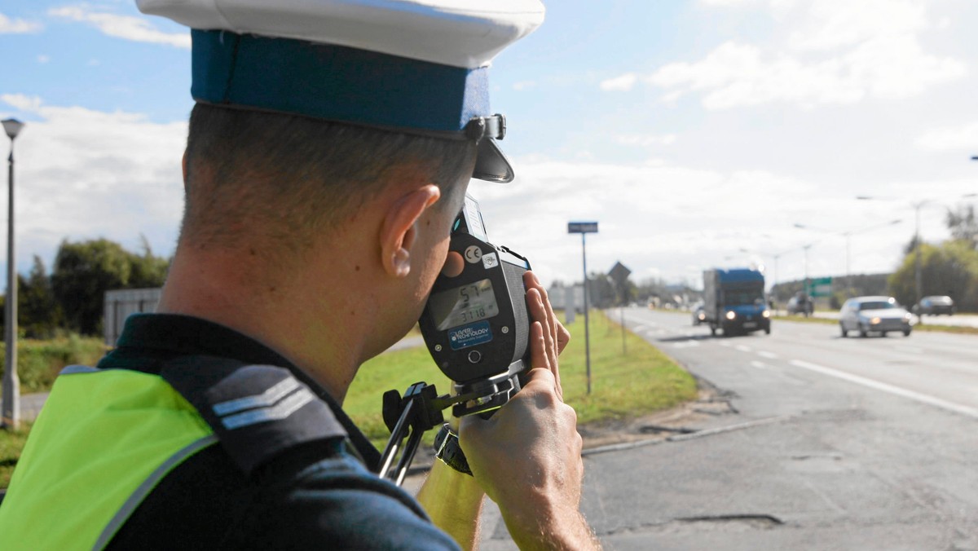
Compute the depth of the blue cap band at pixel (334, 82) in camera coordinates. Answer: 99.3 centimetres
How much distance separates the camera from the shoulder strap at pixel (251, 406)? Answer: 95.9 centimetres
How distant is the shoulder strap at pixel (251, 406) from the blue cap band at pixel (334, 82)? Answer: 23.4 centimetres
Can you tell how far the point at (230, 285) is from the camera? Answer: 98.9 centimetres
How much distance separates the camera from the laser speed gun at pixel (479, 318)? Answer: 107.0 centimetres
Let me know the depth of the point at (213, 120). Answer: 100.1 centimetres
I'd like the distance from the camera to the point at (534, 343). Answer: 107.6 centimetres
